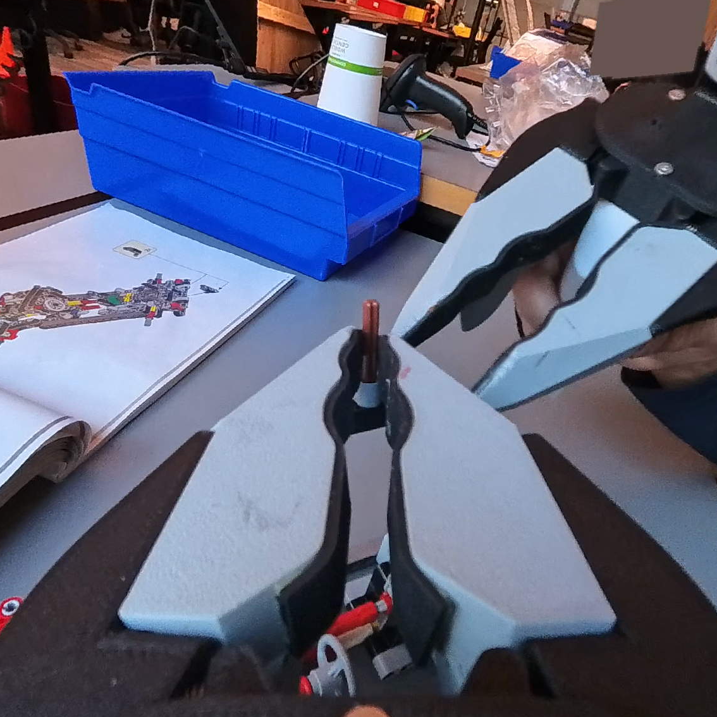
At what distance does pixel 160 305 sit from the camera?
378mm

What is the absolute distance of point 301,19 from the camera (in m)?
1.009

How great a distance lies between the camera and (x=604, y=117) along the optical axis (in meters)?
0.189

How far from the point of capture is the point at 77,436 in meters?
0.247

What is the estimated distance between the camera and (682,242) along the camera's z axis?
16.5 centimetres

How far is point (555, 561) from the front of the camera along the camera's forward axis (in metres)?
0.070

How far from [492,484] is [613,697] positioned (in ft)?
0.111

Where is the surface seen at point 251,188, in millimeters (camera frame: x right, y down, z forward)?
(-92, -145, 451)

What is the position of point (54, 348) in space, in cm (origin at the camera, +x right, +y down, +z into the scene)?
(-18.4, -0.5, 31.5)

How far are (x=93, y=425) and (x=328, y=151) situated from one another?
0.454 m

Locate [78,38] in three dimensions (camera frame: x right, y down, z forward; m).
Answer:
(-2.337, -2.662, 4.488)

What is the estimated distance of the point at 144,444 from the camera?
0.897 ft

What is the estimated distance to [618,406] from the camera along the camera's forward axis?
16.03 inches

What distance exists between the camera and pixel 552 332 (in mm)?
152
